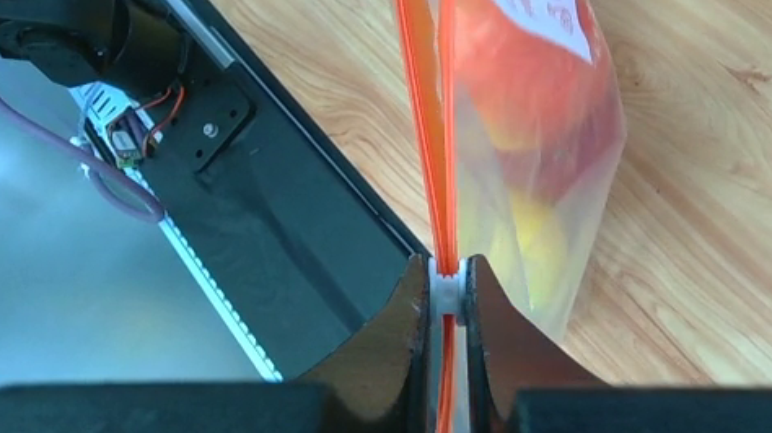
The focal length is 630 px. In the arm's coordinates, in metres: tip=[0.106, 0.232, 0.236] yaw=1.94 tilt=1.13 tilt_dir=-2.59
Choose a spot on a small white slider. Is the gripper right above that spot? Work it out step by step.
Small white slider: at (448, 282)
Where the gripper would land: (599, 308)
Error right in the picture ≈ 0.006 m, after correcting for the viewing angle (in raw pixels, the point is left of the landing spot)
Error up in the picture ≈ -0.004 m
Picture right, in the arm's axes = (cos(yaw), sin(yaw)) = (cos(1.94), sin(1.94)) = (-0.361, 0.933)
Picture up, in the arm's axes = (-sin(yaw), cos(yaw)) = (-0.933, -0.361)
Move = error right · picture right + error up · picture up = 0.006 · (-0.361, 0.933) + (-0.004) · (-0.933, -0.361) = (0.002, 0.007) m
Target = tip + move = (0.106, 0.232) + (0.002, 0.007) = (0.108, 0.239) m
Length of the move = √(0.002² + 0.007²) = 0.007 m
Lined up (within 0.02 m)? 0.007 < 0.02, so yes
